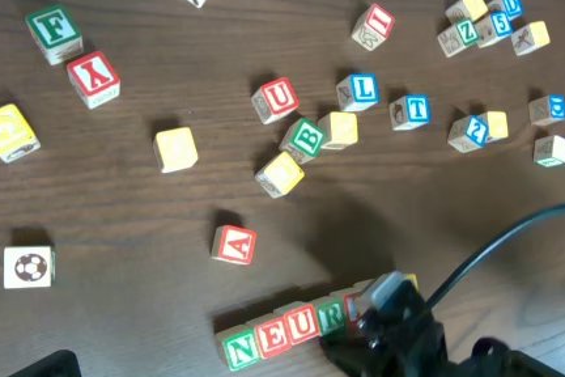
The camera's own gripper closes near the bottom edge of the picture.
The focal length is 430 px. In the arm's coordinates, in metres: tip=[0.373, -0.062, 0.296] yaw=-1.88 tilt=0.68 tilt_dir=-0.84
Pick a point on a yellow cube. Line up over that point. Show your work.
Yellow cube: pixel (7, 131)
Where the gripper would land: (149, 300)
Error right in the image ~ -0.115 m
Error up in the image ~ 0.130 m
Image right, in the arm's axes = (cos(yaw), sin(yaw)) = (cos(-1.88), sin(-1.88)) = (-0.304, -0.953)
Image up, in the arm's axes = (-sin(yaw), cos(yaw)) = (0.953, -0.304)
Move = error right * image right + error up * image up = -0.115 * (-0.304, -0.953) + 0.130 * (0.953, -0.304) = (0.159, 0.070) m
Goal = tip + move = (0.373, -0.062) + (0.159, 0.070) = (0.532, 0.008) m
Distance to move = sqrt(0.159**2 + 0.070**2) = 0.174 m
Lined up to begin with (within 0.02 m)? 0.174 >= 0.02, so no
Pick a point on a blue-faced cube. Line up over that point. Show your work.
Blue-faced cube: pixel (357, 93)
Where the gripper would land: (149, 300)
Error right in the image ~ 0.191 m
Error up in the image ~ 0.210 m
Image right, in the arm's axes = (cos(yaw), sin(yaw)) = (cos(-1.88), sin(-1.88)) = (-0.304, -0.953)
Image up, in the arm's axes = (-sin(yaw), cos(yaw)) = (0.953, -0.304)
Move = error right * image right + error up * image up = 0.191 * (-0.304, -0.953) + 0.210 * (0.953, -0.304) = (0.142, -0.246) m
Goal = tip + move = (0.373, -0.062) + (0.142, -0.246) = (0.515, -0.308) m
Distance to move = sqrt(0.142**2 + (-0.246)**2) = 0.284 m
Lined up to begin with (within 0.02 m)? 0.284 >= 0.02, so no
